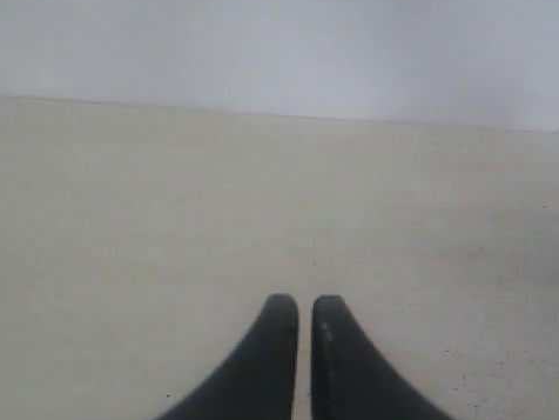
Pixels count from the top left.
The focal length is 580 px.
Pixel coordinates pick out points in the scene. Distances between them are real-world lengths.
A straight line from point (x=201, y=274) to point (x=13, y=165) would be 25 cm long.
For point (x=13, y=165) versus point (x=201, y=274), closer to the camera is point (x=201, y=274).
The distance from the camera to point (x=127, y=137) comes out to 63 cm.
In the real scene, point (x=127, y=137) and point (x=72, y=304) are separated by 26 cm, point to point.
Behind point (x=429, y=258), at a greater camera distance, sits point (x=332, y=4), by 17 cm.
